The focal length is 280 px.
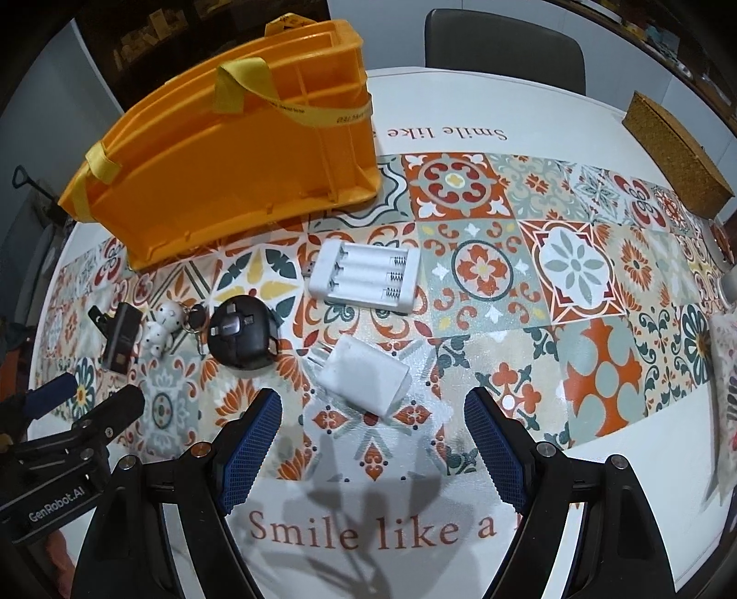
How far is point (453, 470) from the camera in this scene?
157 millimetres

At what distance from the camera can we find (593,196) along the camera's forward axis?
0.744 ft

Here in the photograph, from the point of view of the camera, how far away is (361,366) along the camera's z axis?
0.542 ft

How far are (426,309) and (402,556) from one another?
175mm

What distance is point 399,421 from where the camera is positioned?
17.3 centimetres

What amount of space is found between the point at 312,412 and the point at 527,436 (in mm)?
139

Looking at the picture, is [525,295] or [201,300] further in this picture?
[201,300]

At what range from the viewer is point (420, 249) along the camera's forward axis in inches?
8.53

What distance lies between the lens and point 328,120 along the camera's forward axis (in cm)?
14.8

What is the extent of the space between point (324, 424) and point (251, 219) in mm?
184

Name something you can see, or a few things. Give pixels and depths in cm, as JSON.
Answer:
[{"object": "white battery charger", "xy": [364, 272], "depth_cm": 20.5}, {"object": "white plug adapter", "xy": [366, 378], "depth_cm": 16.3}]

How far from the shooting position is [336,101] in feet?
0.45

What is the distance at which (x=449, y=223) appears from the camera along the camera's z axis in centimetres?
22.4

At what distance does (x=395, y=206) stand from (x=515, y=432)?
0.21 m

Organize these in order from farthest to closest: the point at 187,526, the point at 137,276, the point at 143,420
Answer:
the point at 137,276 > the point at 143,420 > the point at 187,526

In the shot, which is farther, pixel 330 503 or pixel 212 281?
pixel 212 281

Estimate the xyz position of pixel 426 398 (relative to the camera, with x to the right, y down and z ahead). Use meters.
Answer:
(0.035, 0.052, 0.176)

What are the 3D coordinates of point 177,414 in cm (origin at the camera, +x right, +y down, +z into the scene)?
(-16.3, 8.1, 18.6)
